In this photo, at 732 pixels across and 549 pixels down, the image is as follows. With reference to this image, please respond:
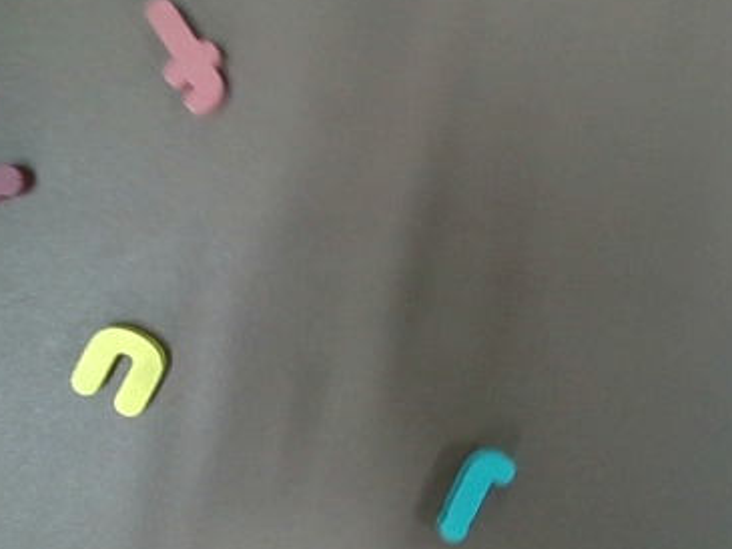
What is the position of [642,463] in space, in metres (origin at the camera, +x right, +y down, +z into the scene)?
(0.097, 0.066, 0.263)

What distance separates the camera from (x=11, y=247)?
240 mm

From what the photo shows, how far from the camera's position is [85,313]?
24.3 centimetres

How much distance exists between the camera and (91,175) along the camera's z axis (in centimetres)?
24.2

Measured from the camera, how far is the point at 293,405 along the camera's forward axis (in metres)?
0.25

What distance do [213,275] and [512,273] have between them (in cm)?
9.6

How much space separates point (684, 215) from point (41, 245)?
0.683 feet

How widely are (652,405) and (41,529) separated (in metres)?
0.21

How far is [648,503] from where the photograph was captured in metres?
0.26

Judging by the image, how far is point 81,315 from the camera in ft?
0.80

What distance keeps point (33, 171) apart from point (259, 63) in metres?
0.08

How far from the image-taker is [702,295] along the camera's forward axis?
26.4 cm

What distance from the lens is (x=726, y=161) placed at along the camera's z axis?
26.3cm

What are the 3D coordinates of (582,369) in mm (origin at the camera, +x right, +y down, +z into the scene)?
(74, 32, 260)

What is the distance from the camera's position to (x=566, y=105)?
25.7 cm

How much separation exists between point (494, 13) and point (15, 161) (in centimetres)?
15.4

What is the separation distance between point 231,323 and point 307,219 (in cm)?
4.1

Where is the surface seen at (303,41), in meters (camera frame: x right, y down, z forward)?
(-0.019, -0.071, 0.247)
